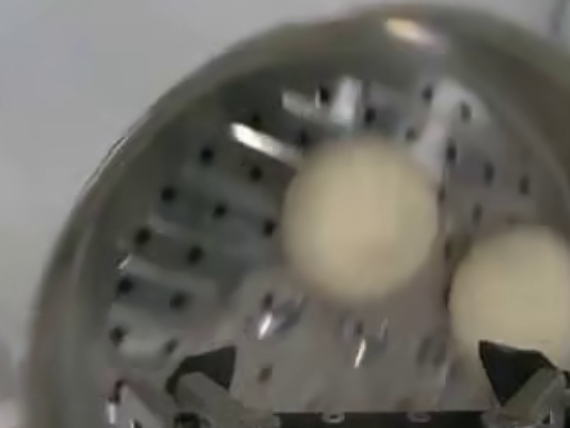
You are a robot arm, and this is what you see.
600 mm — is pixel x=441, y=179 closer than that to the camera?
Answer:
yes
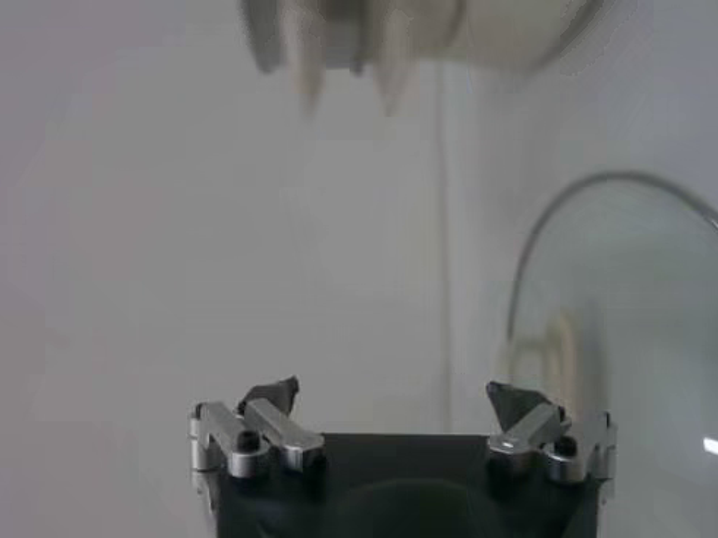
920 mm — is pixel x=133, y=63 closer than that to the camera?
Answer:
yes
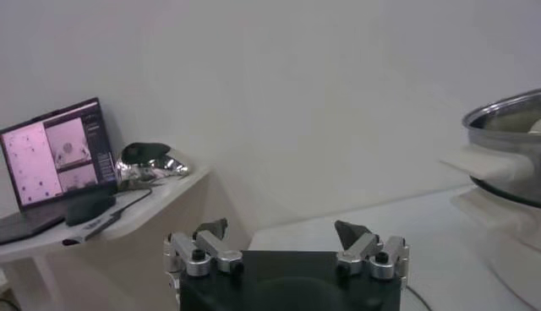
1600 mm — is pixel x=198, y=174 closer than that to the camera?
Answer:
yes
